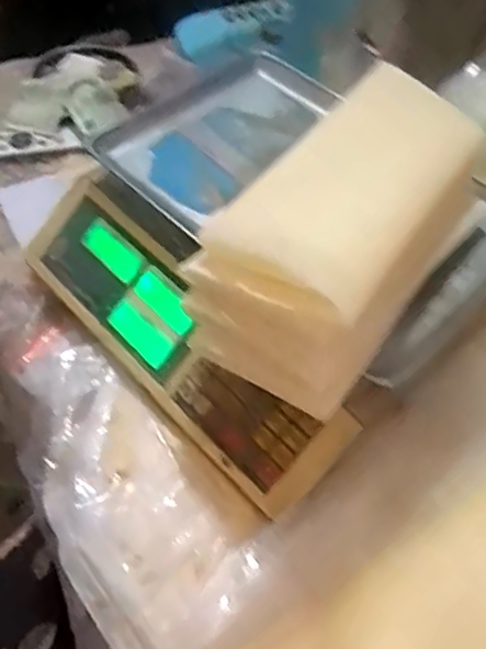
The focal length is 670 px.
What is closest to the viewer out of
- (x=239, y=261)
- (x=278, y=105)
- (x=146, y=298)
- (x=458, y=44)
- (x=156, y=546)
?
(x=239, y=261)

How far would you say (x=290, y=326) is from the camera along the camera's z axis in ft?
1.40

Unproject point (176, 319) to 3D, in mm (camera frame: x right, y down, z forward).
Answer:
(-54, -5, 541)

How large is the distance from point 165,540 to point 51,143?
0.48 m

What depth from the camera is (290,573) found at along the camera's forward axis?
47.4 centimetres

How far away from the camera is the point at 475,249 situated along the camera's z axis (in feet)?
1.81

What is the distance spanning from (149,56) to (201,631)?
2.308 feet

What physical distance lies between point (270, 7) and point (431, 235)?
0.57m

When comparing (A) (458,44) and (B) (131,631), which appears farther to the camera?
(A) (458,44)

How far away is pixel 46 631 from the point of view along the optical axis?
0.51 metres

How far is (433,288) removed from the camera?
52.6cm

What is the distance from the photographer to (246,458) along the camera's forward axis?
50.6 centimetres

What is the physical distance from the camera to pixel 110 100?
0.79 meters

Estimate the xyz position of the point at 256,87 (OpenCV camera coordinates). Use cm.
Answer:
(1.2, -22.7, 64.0)

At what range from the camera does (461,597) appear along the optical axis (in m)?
0.48

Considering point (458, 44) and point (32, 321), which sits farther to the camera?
point (458, 44)

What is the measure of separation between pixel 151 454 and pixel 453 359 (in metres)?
0.26

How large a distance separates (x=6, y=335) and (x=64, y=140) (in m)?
0.27

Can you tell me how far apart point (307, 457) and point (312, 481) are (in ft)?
0.06

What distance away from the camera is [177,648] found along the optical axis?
45.7 centimetres

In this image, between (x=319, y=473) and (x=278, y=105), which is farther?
(x=278, y=105)

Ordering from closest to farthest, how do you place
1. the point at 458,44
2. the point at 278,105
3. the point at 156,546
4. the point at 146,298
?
1. the point at 156,546
2. the point at 146,298
3. the point at 278,105
4. the point at 458,44

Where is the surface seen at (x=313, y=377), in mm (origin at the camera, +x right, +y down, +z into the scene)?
(43, 33, 426)
